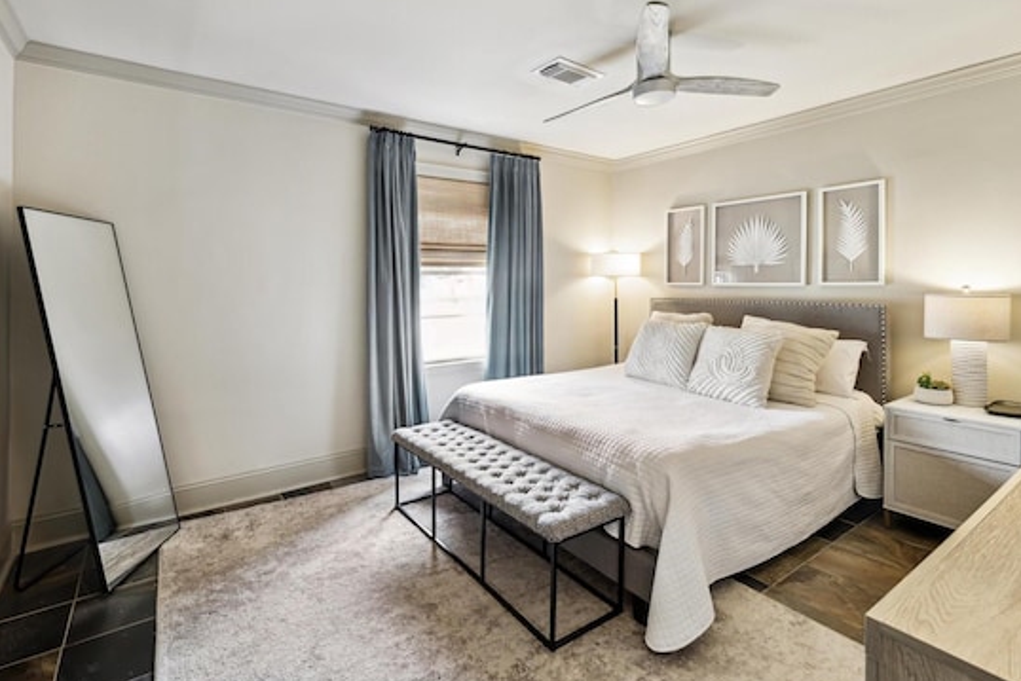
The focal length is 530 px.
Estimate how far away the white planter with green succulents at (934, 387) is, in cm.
298.7
